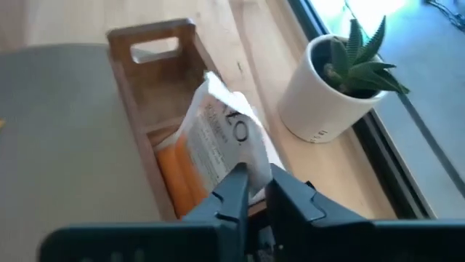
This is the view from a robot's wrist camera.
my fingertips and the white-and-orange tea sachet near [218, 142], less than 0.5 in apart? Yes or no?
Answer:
No.
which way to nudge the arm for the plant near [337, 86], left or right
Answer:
Right.
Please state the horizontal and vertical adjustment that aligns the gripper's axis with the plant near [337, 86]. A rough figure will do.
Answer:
3 in right; 1 in up.
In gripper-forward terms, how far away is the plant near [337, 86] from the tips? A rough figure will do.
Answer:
4 in.
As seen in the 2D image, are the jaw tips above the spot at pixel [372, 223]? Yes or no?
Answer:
Yes.
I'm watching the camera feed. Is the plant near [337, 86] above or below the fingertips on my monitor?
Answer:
Above.
